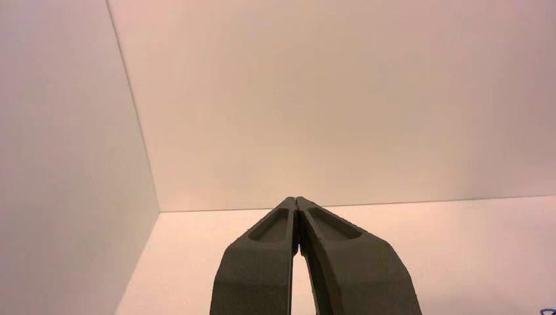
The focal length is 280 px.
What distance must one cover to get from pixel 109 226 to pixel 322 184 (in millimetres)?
391

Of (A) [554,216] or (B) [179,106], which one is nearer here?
(B) [179,106]

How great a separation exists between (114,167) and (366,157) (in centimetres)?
45.1

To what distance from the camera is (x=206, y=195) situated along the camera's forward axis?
23.62 inches

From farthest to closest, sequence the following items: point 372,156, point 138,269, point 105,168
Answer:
1. point 372,156
2. point 138,269
3. point 105,168

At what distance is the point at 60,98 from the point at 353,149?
0.468 meters

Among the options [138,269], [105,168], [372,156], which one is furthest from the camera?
[372,156]

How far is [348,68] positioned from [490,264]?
0.415 m

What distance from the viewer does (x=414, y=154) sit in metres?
0.563

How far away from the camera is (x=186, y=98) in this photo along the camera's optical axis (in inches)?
19.73

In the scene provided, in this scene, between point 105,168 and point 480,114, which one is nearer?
point 105,168

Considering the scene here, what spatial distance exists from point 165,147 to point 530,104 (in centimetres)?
68.8

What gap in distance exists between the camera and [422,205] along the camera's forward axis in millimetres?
619

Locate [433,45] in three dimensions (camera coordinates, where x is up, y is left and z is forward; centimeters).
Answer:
(18.5, -25.8, 46.4)

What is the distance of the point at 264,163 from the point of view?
566 millimetres

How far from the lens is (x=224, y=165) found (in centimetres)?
56.7

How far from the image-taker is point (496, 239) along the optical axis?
527mm

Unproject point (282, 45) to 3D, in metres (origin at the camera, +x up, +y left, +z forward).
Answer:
(0.183, -0.008, 0.460)

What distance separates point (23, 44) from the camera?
0.292 meters

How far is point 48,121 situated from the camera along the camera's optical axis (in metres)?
0.320

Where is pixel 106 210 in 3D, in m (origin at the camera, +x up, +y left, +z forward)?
(-0.079, 0.256, 0.423)

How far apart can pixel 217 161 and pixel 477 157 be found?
1.724ft

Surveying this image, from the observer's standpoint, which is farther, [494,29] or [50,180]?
[494,29]
